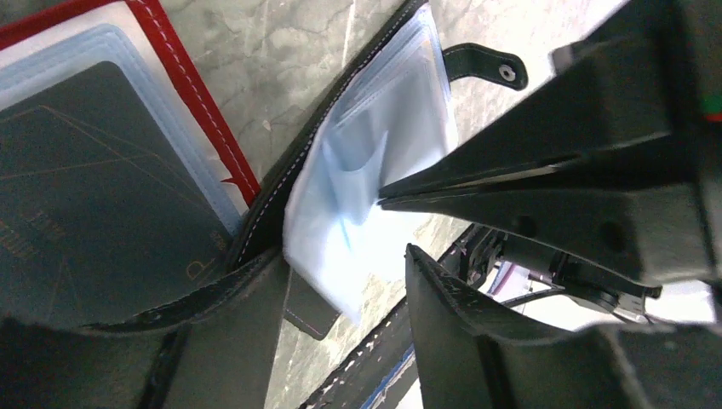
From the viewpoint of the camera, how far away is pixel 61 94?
78 millimetres

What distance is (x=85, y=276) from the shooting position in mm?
92

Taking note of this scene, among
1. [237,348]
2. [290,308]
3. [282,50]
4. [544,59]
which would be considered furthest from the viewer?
[544,59]

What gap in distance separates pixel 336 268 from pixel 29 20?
133 mm

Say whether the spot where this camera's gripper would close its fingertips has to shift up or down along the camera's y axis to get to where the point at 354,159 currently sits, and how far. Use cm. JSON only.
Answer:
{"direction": "up", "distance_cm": 3.8}

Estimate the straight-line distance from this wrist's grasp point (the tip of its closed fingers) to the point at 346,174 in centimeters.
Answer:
3.5

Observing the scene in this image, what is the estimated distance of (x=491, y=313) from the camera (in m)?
0.078

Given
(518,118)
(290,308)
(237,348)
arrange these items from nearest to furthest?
(237,348) → (518,118) → (290,308)

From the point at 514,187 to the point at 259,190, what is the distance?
0.087 meters

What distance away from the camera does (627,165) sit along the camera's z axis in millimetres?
83

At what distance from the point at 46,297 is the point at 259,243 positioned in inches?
2.32

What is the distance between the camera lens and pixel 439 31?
20.4 cm

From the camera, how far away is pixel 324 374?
0.220 m

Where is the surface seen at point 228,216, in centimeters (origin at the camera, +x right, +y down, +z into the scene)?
(-4.3, 0.3, 12.1)

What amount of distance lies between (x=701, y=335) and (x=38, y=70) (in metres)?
0.113

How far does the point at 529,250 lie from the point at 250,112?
0.349 m

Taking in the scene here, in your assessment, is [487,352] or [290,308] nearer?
[487,352]

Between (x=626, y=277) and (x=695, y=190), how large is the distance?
2.4 centimetres

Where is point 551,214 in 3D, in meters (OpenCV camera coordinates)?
(0.055, 0.002, 0.105)

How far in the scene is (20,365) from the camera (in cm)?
3.4

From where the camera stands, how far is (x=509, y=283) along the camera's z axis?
0.558 metres

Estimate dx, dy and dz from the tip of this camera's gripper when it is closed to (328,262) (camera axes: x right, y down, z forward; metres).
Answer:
(-0.008, 0.008, 0.017)

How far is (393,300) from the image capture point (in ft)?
0.867

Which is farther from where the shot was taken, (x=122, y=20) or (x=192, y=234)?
(x=192, y=234)

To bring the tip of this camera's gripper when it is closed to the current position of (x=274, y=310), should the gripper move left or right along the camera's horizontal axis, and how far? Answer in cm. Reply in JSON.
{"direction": "left", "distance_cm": 2.1}

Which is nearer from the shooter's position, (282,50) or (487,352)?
(487,352)

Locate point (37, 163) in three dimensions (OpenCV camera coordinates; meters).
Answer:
(-0.069, -0.009, 0.078)
